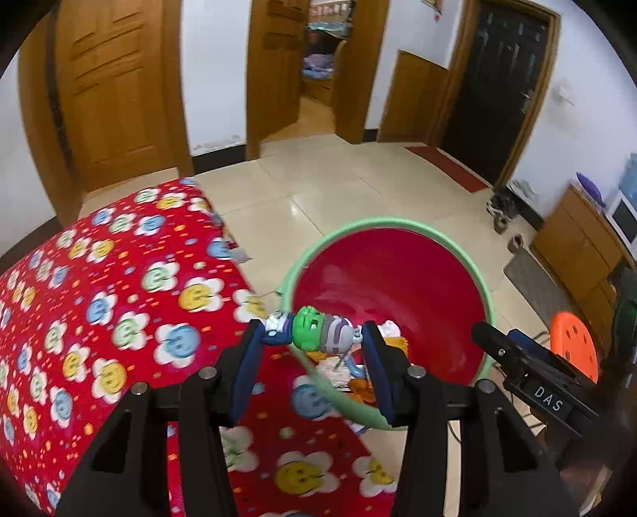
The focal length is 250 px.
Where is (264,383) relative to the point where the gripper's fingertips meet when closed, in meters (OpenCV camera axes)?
(-0.034, 0.047, 0.019)

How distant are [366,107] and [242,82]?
1.005 metres

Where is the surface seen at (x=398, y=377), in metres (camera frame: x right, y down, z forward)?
(0.029, 0.039, 0.074)

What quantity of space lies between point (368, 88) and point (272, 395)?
6.464ft

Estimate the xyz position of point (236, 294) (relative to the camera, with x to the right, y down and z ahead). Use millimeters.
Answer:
(-65, 26, 194)

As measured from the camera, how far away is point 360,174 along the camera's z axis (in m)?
1.482

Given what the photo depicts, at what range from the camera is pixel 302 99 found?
276.4 cm

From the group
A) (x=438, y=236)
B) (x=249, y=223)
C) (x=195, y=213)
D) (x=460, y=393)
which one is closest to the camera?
(x=460, y=393)

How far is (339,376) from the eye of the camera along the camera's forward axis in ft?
1.159

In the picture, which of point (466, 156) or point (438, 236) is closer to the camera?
point (438, 236)

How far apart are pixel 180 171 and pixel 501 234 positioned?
2.092m

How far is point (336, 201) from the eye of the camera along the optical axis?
1255 mm

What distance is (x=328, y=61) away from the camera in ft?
9.156

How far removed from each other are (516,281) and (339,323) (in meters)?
1.423

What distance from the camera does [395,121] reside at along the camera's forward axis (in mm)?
1817

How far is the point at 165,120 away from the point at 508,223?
8.079ft

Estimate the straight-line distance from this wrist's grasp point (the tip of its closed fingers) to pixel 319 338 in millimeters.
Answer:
23

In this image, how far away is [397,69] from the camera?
1.384m

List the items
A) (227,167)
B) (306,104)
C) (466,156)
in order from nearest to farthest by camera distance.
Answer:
1. (227,167)
2. (466,156)
3. (306,104)

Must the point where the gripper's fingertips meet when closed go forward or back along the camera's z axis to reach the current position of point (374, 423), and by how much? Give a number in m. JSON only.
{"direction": "forward", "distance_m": 0.024}

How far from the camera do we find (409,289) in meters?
0.363

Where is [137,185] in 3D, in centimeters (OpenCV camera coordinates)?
(-112.4, -49.2, 119.8)

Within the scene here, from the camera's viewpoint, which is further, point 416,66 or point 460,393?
point 416,66

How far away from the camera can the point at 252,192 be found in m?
1.234

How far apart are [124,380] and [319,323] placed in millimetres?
161

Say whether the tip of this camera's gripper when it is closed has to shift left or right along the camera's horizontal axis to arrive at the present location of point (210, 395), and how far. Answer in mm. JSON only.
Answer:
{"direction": "left", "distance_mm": 33}

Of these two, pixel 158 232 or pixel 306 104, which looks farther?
pixel 306 104
